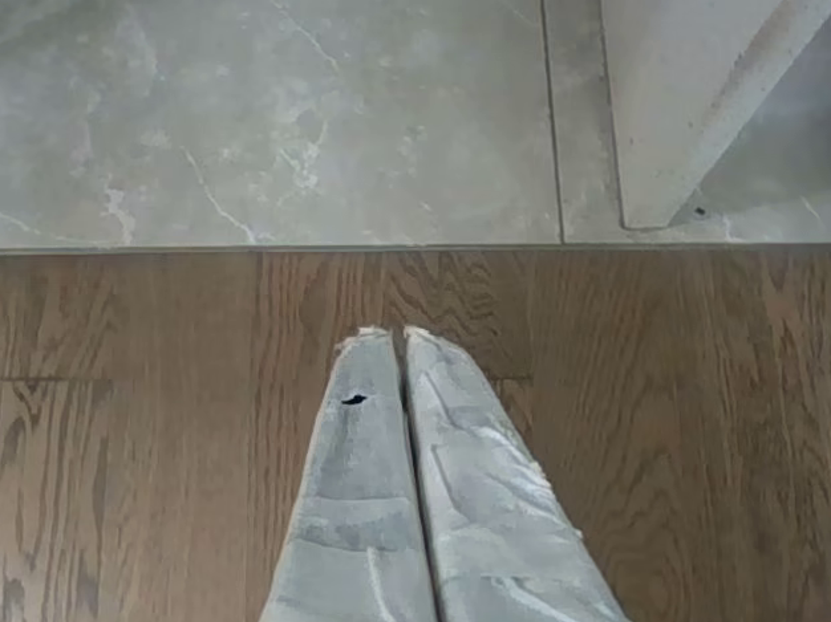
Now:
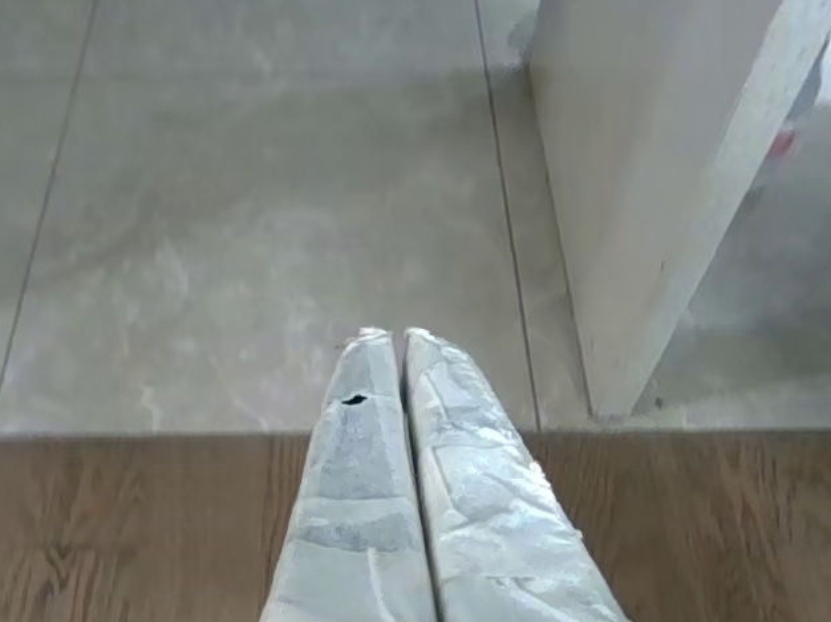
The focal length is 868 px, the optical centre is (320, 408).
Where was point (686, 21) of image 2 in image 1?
out of view
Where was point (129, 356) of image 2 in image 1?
[92, 153]
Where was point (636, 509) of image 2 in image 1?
[665, 336]
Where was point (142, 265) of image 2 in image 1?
[101, 38]
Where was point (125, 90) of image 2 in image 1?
out of view
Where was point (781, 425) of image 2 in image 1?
out of view
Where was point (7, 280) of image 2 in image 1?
out of view
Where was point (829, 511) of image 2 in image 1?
out of view
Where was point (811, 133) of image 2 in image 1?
out of view
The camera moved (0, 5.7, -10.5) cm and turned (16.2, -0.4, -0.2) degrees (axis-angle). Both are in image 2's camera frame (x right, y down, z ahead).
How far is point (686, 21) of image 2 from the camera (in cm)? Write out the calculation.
Match in image 1: out of view, so can't triangulate
Estimated depth ≈ 67.4 cm
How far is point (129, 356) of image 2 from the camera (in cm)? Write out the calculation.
Match in image 1: (92, 153)
Lens distortion: small
Corrected for the turn = (92, 153) rotated by (-16.2, 0.4, 0.2) degrees = (108, 405)
Parallax in y = 405 − 356 = 49 px
Pixels from centre = 405 − 408 = -3 px
Depth = (focal length × move down − pixels from centre × move ahead) ÷ parallax = (868 × 5.7 − (-3) × (-10.5)) ÷ 49 = (4947.6 − 31.5) ÷ 49 = 4916.1 ÷ 49 = 100.3 cm
